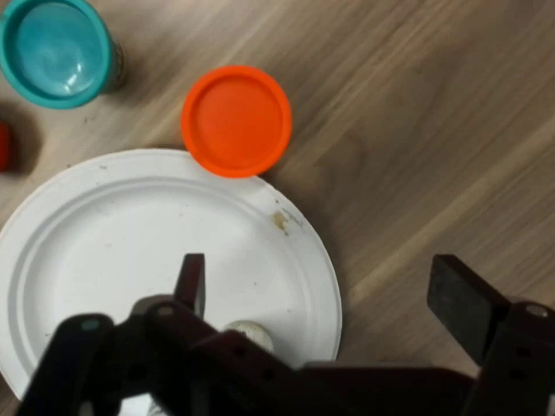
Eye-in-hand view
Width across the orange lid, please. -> 50 mm.
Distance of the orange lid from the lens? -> 195 mm.
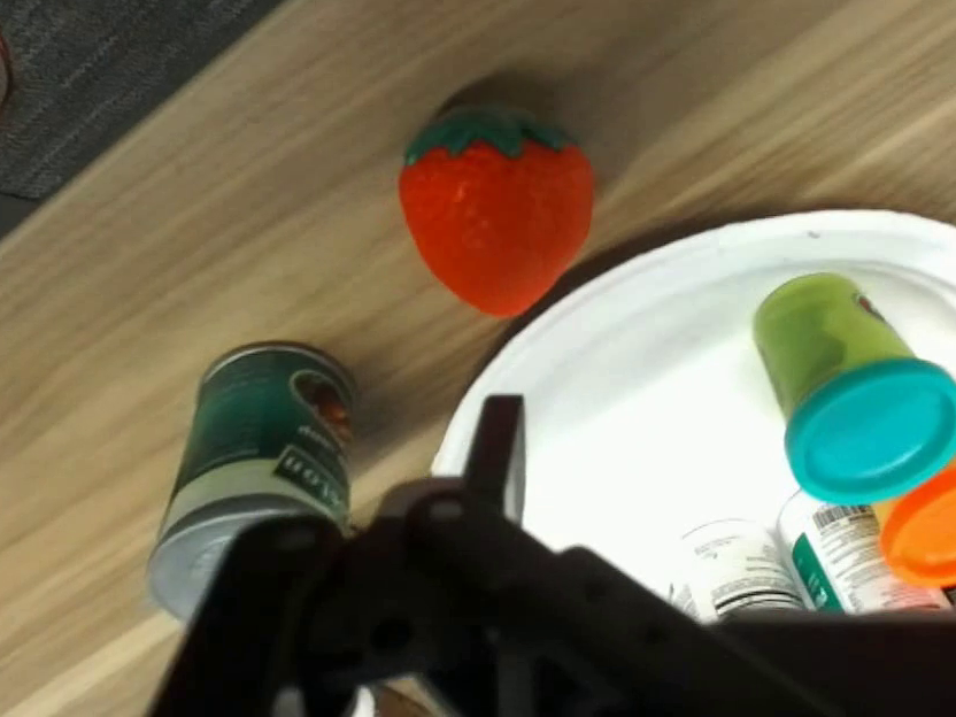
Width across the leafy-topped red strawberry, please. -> 46 mm.
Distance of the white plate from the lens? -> 276 mm.
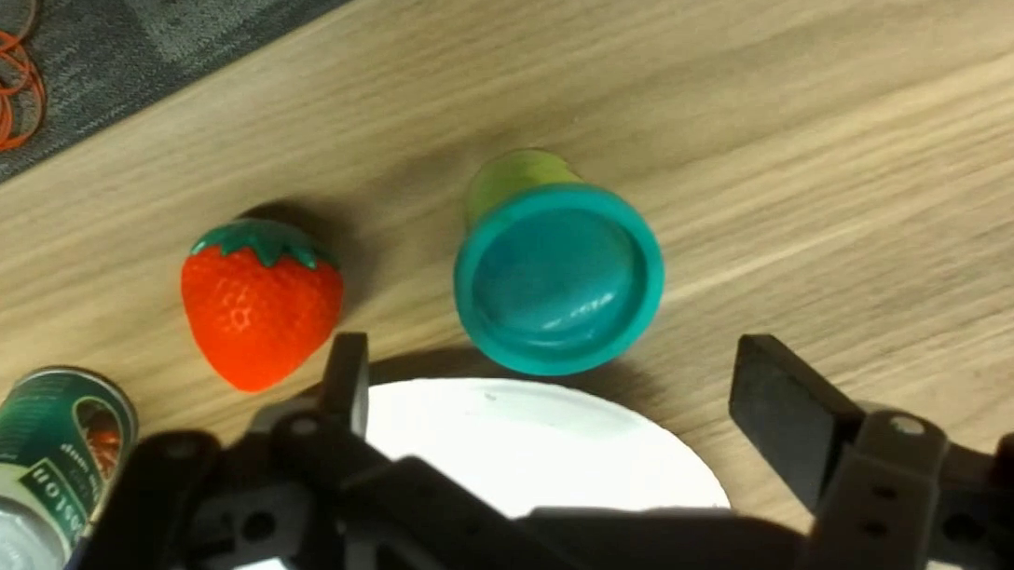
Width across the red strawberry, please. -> 44 mm.
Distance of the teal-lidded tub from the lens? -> 171 mm.
